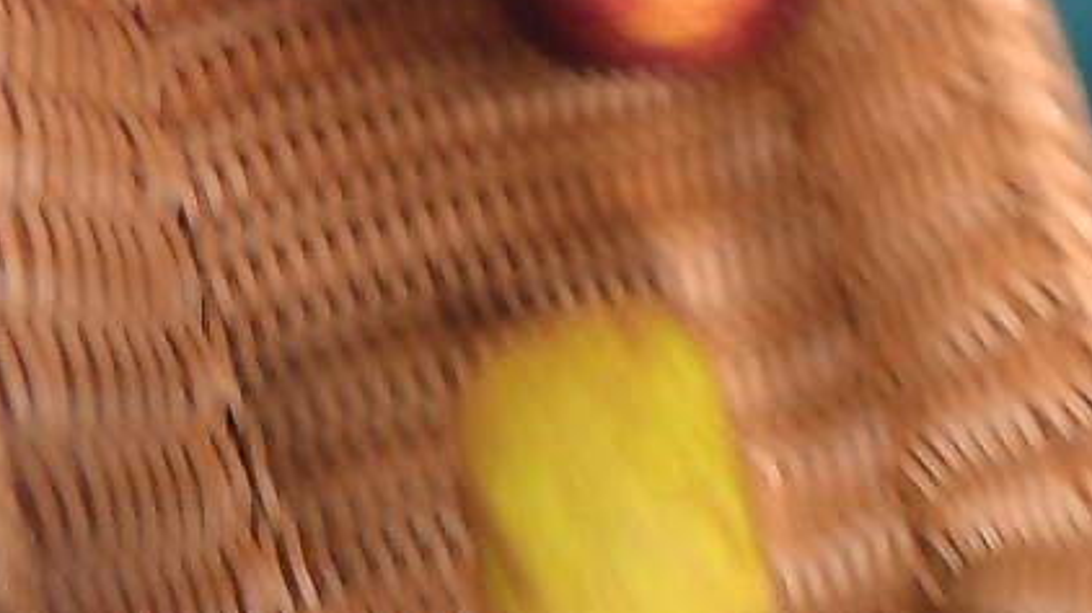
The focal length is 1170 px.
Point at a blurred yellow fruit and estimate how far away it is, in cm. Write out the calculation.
Position in the image: (614, 510)
Opposite edges: (476, 548), (747, 482)
Span in the image = sqrt((747 - 476)**2 + (548 - 482)**2) = 279 px
Actual span ~ 4.7 cm
Depth = focal length * actual span / span in the image = 1170 * 4.7 / 279 = 19.7 cm
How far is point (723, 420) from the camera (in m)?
0.202
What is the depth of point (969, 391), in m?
0.226
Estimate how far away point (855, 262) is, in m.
0.246
